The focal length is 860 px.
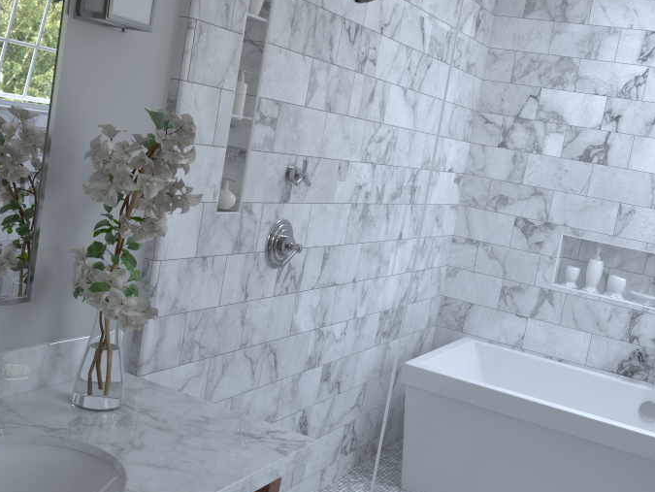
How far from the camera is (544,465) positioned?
4.73 meters

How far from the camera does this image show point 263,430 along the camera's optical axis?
2.04 metres

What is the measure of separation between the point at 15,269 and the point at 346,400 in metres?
3.58

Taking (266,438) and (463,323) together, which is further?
(463,323)

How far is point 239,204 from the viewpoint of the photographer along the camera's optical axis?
5271 millimetres

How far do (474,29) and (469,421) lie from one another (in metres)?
3.20

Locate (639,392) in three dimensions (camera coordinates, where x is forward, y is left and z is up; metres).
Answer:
(5.35, -1.96, -0.92)

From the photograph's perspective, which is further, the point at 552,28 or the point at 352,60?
the point at 552,28

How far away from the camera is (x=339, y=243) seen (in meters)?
5.45

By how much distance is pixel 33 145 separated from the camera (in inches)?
74.2

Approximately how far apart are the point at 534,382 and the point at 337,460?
141 cm

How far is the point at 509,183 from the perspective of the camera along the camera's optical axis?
6.28 meters

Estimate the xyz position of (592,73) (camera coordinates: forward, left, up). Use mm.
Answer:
(6399, -1985, 1294)

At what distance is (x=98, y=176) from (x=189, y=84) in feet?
1.69

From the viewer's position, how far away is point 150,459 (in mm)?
1772

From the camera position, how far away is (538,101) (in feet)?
21.2

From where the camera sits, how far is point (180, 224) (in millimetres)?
5162

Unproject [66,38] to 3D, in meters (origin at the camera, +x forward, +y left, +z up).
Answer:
(1.94, 0.58, 0.46)

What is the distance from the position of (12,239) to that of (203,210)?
131 inches

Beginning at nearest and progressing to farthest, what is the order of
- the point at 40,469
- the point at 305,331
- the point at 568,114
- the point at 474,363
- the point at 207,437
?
the point at 40,469
the point at 207,437
the point at 305,331
the point at 474,363
the point at 568,114

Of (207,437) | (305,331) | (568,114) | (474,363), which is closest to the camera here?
(207,437)

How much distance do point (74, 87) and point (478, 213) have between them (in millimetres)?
4621

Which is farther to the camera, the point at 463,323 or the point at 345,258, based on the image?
the point at 463,323
